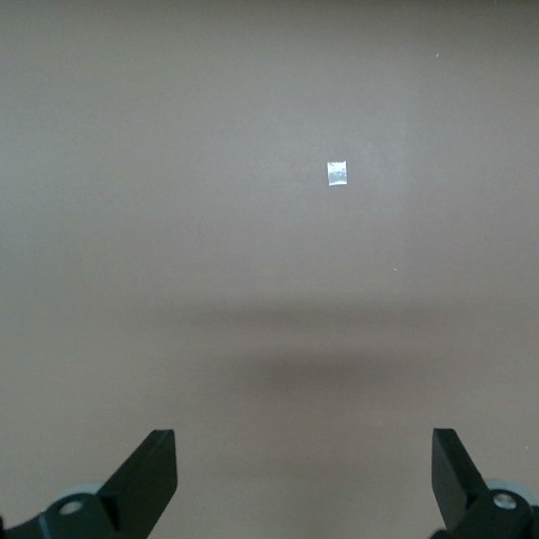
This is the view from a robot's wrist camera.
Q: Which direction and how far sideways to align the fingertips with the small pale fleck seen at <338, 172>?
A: right 1.9 centimeters
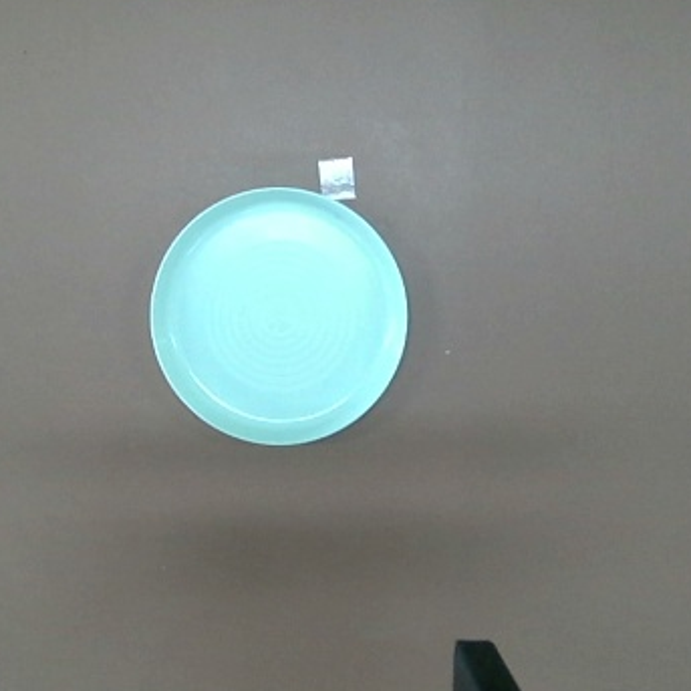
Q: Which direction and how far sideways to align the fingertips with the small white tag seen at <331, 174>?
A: right 5.1 centimeters
